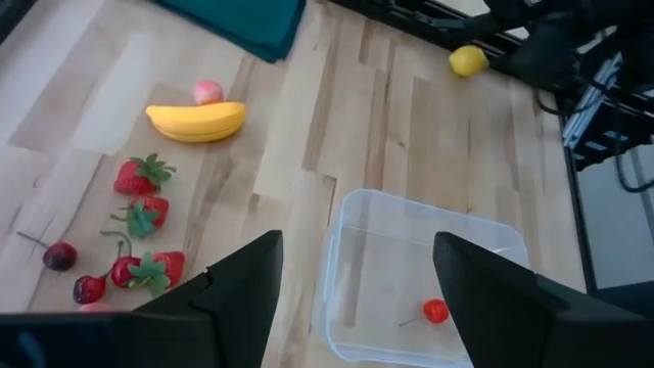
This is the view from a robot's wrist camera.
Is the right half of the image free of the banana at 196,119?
Yes.

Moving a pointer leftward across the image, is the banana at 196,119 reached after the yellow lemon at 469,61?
Yes.

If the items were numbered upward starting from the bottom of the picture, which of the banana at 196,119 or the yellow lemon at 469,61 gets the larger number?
The yellow lemon.

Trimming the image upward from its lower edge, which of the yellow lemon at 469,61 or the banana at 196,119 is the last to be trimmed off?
The yellow lemon.

